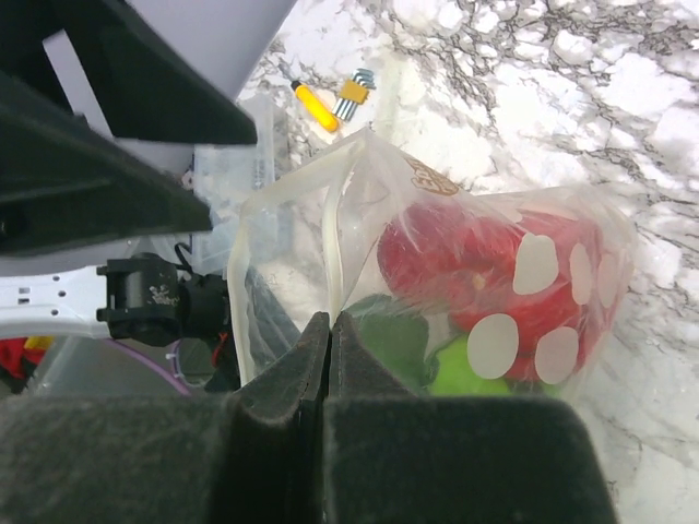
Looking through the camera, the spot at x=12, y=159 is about 5.4 inches away.
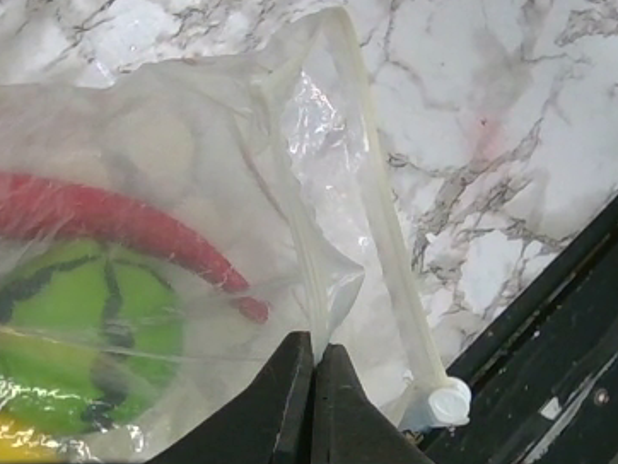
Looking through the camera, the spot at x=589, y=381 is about 18.0 inches away.
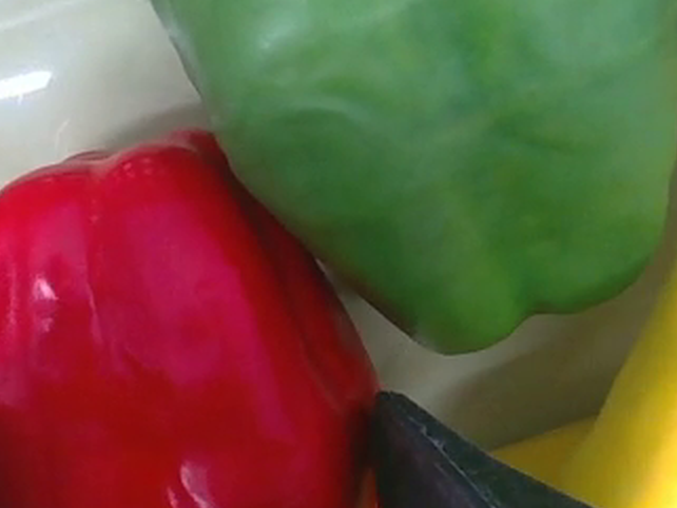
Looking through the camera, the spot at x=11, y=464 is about 4.7 inches away.
